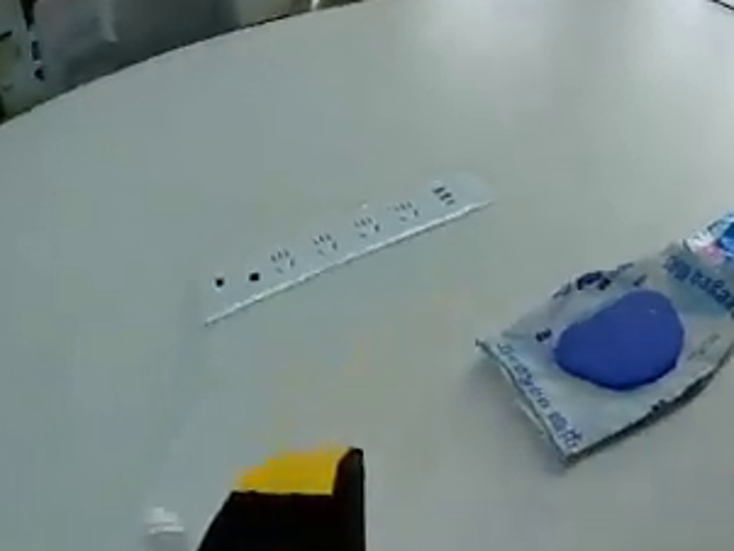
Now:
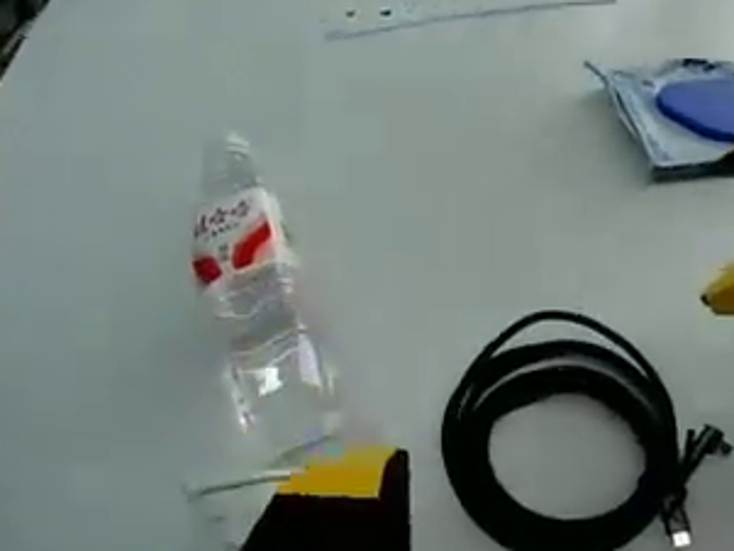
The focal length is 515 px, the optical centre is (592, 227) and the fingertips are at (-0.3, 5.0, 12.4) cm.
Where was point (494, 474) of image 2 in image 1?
out of view
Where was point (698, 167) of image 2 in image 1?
[615, 436]
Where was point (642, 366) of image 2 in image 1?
out of view
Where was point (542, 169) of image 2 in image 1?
[453, 478]
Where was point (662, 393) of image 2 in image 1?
out of view
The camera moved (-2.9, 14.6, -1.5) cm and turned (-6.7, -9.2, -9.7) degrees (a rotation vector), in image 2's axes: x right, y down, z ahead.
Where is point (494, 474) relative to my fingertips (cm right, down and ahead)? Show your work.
Same point in image 1: out of view, so can't triangulate
Estimated depth ≈ 20.5 cm
Right of the camera ≈ -4.3 cm
Down from the camera ≈ 10.9 cm
Offset = (right, down, depth) − fingertips = (-4.3, 10.9, 20.5) − (-0.3, 5.0, 12.4) = (-4.0, 5.9, 8.1) cm
Would the fingertips close on that exact spot? no
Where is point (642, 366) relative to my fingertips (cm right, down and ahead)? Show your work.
Same point in image 1: out of view, so can't triangulate
Estimated depth ≈ 24.9 cm
Right of the camera ≈ 2.5 cm
Down from the camera ≈ 6.9 cm
Offset = (right, down, depth) − fingertips = (2.5, 6.9, 24.9) − (-0.3, 5.0, 12.4) = (2.8, 1.9, 12.5) cm
Would the fingertips close on that exact spot? no
